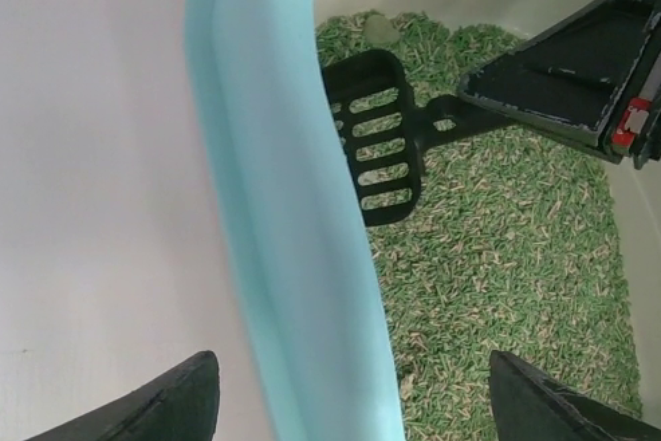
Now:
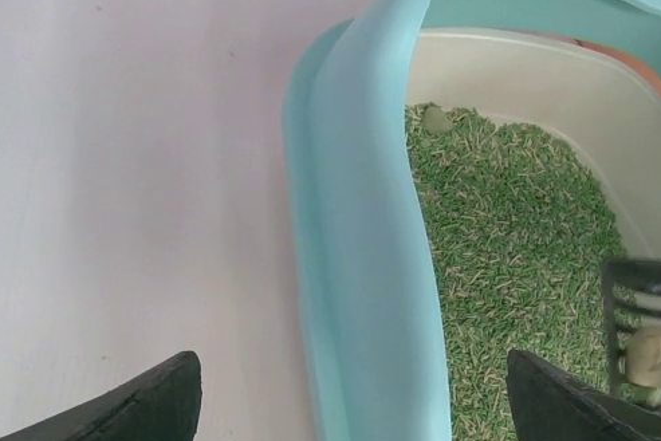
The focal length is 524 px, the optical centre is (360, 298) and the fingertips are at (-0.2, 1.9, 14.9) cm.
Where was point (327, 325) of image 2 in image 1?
[260, 298]
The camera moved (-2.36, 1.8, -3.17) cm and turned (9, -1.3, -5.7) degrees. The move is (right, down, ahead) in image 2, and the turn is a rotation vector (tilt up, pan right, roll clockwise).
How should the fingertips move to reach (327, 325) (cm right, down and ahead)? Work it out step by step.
Match in image 1: (260, 298)
Lens distortion: small
Without the rotation = (260, 298) rotated by (-9, 1.3, 5.7) degrees = (268, 371)
Disparity in x = 268 − 327 = -59 px
Pixels from centre = 268 − 360 = -92 px
Depth = (focal length × move right − pixels from centre × move ahead) / disparity = (524 × (-2.36) − (-92) × (-3.17)) / (-59) = (-1236.64 − 291.64) / (-59) = -1528.28 / (-59) = 25.9 cm
Right of the camera = (x − centre x) × depth / focal length = (327 − 360) × 25.9 / 524 = -1.6 cm
Down from the camera = (y − centre y) × depth / focal length = (325 − 298) × 25.9 / 524 = 1.3 cm
From the fingertips = (right, down, depth) − fingertips = (-1.6, 1.3, 25.9) − (-0.2, 1.9, 14.9) = (-1.4, -0.6, 11.0) cm
Is that point where the fingertips would close? no
